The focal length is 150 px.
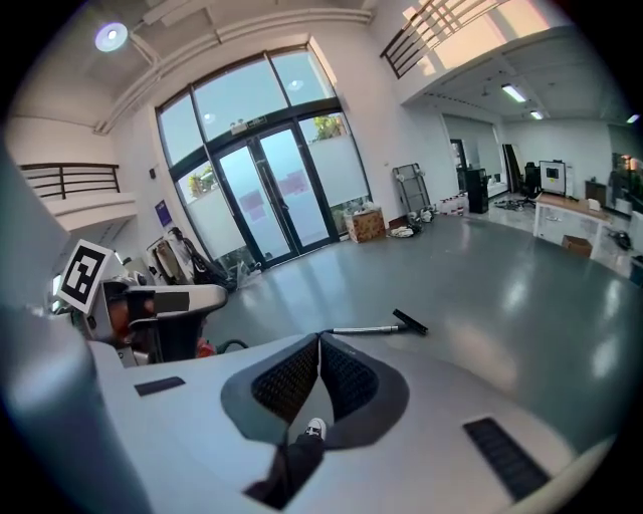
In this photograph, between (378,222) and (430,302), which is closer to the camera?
(430,302)

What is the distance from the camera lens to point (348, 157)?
2.48 metres

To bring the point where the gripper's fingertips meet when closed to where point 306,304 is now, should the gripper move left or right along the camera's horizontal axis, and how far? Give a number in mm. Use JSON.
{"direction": "left", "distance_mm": 144}

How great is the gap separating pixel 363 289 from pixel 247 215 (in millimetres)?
2336

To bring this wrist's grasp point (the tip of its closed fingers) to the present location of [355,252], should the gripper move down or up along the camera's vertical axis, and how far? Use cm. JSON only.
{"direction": "up", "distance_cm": 15.5}

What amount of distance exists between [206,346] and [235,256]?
2.31 m

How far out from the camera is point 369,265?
1.80 meters

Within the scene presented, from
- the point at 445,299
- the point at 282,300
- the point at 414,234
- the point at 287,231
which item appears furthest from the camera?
the point at 287,231

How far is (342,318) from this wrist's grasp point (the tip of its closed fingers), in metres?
1.19

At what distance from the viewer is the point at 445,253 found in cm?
143.8

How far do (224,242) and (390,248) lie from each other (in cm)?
288.6

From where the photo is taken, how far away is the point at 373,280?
1.51m

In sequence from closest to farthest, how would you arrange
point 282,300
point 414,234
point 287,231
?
point 282,300 < point 414,234 < point 287,231

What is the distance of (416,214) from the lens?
2.43 meters

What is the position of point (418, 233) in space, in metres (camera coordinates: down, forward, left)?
(-0.405, 2.135, -1.518)

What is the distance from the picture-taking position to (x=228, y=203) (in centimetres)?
237.2

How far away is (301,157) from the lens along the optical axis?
7.736 ft

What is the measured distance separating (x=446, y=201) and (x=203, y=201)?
4.89m

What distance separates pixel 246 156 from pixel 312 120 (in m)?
1.33

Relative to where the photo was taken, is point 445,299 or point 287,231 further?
point 287,231

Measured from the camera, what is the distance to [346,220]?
8.920 ft

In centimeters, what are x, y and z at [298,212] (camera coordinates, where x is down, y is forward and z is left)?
(-85.8, 269.5, 41.6)

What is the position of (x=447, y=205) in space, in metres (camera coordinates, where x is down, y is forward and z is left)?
(-1.168, 2.634, -2.723)

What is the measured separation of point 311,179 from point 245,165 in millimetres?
1199

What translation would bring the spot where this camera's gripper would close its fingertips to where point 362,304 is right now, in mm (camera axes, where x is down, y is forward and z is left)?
(341, 1155, -357)

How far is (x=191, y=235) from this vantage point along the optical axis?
7.504 feet
